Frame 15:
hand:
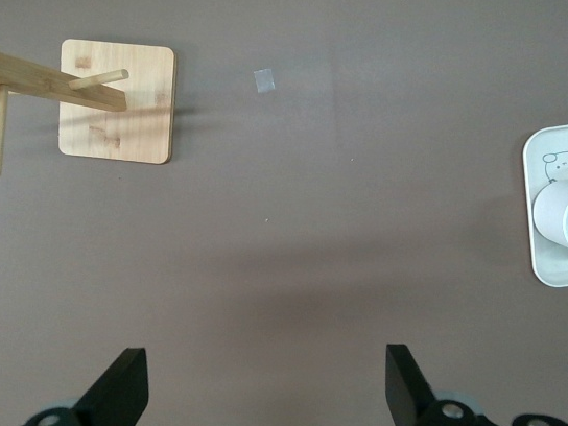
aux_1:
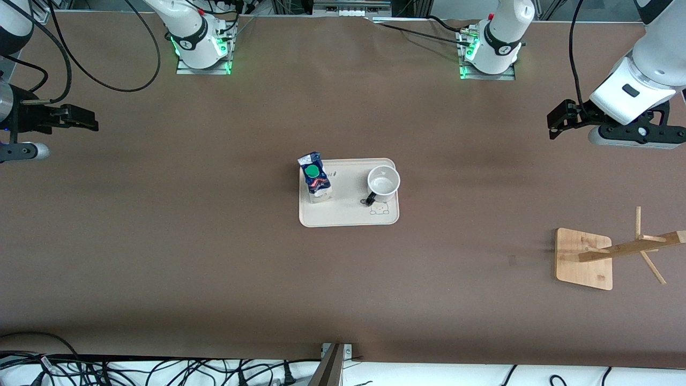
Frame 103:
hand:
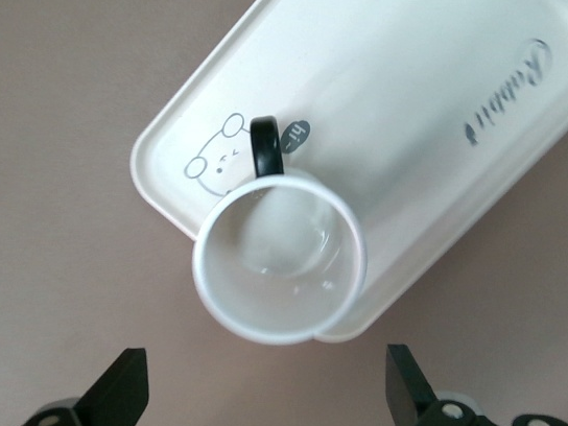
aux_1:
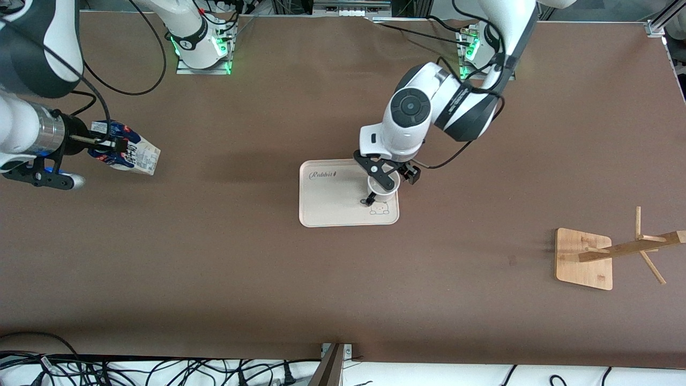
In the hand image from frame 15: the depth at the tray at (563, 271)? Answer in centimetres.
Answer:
I'd say 55.3 centimetres.
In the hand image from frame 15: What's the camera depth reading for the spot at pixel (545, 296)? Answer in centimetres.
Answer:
Looks like 56.2 centimetres.
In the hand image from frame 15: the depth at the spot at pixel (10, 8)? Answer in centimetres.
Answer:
That's 56.8 centimetres.
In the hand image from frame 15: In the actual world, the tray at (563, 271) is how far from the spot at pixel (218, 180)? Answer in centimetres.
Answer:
50.1 centimetres or so.
